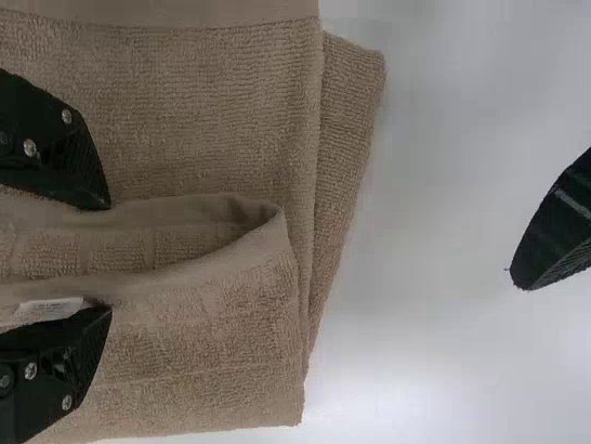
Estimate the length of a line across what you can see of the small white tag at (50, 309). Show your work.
Actual size ~ 3.1 cm
Endpoints: (13, 314), (82, 305)
Size in the image = sqrt((82 - 13)**2 + (314 - 305)**2) = 70 px
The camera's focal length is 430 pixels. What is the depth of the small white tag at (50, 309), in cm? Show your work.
Distance from the camera = focal length * actual size / size in the image = 430 * 3.1 / 70 = 19.0 cm
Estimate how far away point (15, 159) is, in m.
0.133
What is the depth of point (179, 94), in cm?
21.0
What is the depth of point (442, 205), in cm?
27.2
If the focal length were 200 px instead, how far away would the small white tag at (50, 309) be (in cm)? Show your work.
Distance from the camera = focal length * actual size / size in the image = 200 * 3.1 / 70 = 8.9 cm
